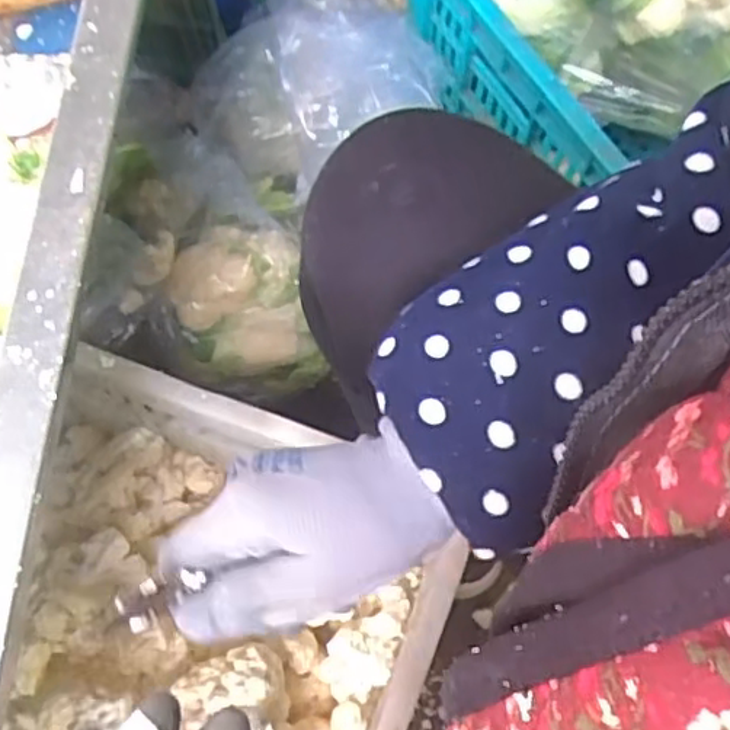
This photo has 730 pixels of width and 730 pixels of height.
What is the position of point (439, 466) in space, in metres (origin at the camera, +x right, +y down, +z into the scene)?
(0.026, 0.036, 0.290)

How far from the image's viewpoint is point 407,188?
1.192 ft

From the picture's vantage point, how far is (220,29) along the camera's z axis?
3.035 ft

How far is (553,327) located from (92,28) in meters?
0.318

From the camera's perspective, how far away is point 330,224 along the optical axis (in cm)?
38.6

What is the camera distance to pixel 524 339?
0.975ft

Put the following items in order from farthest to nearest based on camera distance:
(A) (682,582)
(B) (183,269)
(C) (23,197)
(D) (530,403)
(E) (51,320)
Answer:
(B) (183,269) > (C) (23,197) > (E) (51,320) > (D) (530,403) > (A) (682,582)

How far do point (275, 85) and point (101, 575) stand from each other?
47.1 cm

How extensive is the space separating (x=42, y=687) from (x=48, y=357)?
255mm

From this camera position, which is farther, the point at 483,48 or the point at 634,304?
the point at 483,48

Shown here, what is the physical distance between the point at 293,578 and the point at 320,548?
1.4 cm

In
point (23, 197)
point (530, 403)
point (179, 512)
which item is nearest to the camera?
point (530, 403)

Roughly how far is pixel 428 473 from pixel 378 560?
0.038 m

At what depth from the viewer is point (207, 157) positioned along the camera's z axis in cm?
72.0

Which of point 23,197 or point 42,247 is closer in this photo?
point 42,247

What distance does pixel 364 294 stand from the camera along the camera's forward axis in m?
0.394

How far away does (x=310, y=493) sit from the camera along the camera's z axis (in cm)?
29.9

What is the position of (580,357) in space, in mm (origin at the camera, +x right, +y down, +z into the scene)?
(74, -3, 293)

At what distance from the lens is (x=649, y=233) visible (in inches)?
11.73

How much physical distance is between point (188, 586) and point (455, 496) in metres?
0.104

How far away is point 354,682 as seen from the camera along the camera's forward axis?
52.2 centimetres

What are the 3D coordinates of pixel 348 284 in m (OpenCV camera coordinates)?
(-0.008, -0.038, 0.392)

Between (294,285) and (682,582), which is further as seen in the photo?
(294,285)
